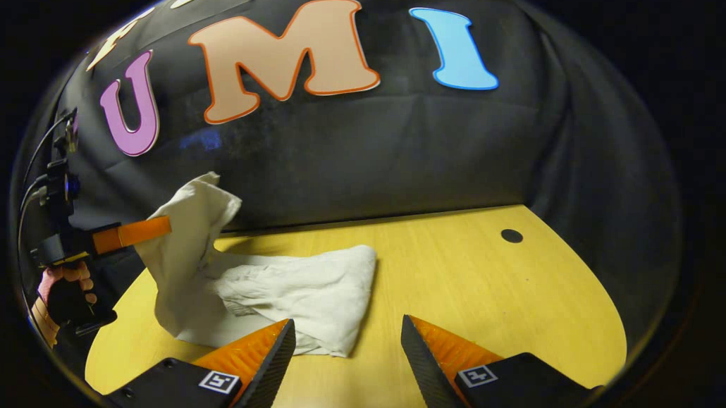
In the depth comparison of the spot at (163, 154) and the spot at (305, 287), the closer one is the spot at (305, 287).
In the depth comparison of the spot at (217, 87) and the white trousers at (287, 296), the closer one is the white trousers at (287, 296).
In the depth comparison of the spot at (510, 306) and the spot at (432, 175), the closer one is the spot at (510, 306).
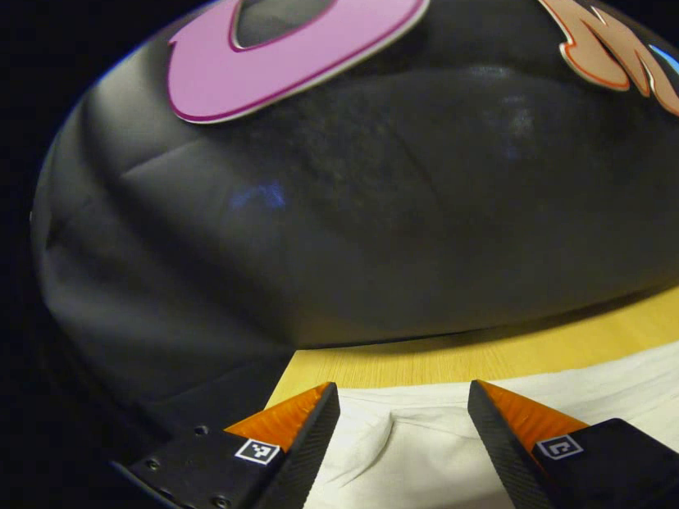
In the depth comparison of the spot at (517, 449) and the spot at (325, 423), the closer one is the spot at (517, 449).
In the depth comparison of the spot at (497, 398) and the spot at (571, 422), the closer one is the spot at (571, 422).
